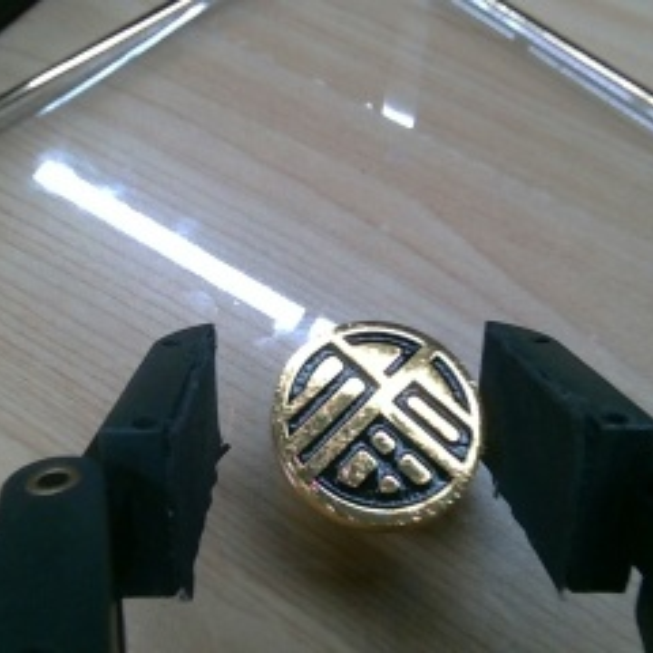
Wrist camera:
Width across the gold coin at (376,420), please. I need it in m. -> The span of the gold coin at (376,420) from edge to edge is 0.031 meters.
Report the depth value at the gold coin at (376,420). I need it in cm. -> The gold coin at (376,420) lies at roughly 9.3 centimeters from the camera.
